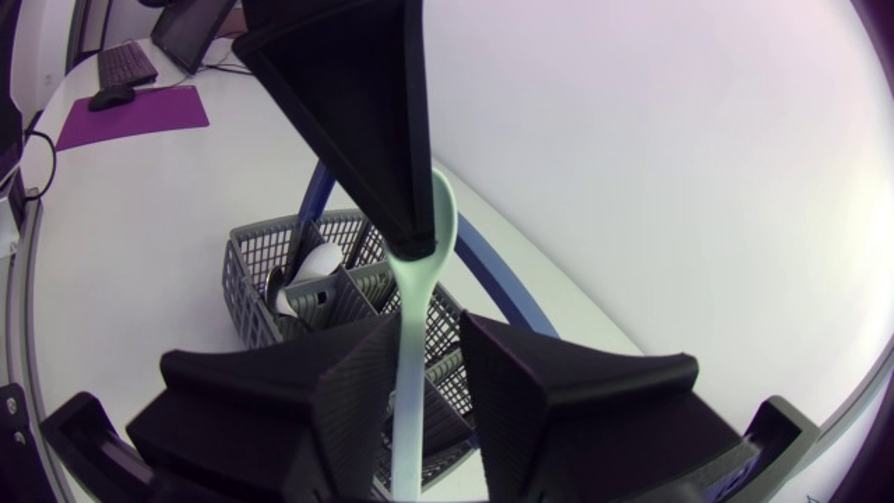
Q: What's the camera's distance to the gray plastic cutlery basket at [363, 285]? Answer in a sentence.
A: The camera's distance to the gray plastic cutlery basket at [363, 285] comes out to 0.274 meters.
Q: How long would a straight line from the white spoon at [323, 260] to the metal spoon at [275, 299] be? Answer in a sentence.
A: The distance separating the white spoon at [323, 260] and the metal spoon at [275, 299] is roughly 0.055 meters.
